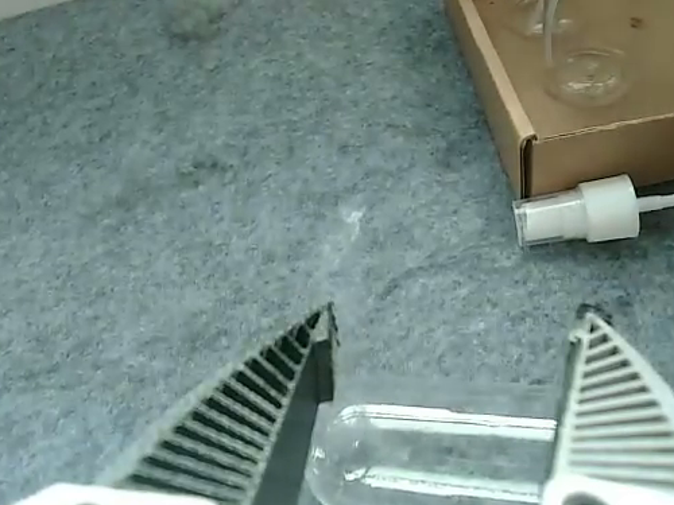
Checking: how far is the surface at (609, 357) from my camera right now? Measure in metres. Round it. Reply in plain English.
It's about 0.11 m away.

The surface at (188, 229) is how far from the camera? Measure in metres. Round it. Reply in plain English.
0.28 m or so.

I need the actual distance from the surface at (382, 57) to the surface at (188, 229), not the on-screen one. Measure in metres. Round it. Reply in plain English.
I get 0.13 m.

How far from the camera would you say the surface at (523, 169) is? Measure in metres. Round it. Reply in plain English.
About 0.22 m.

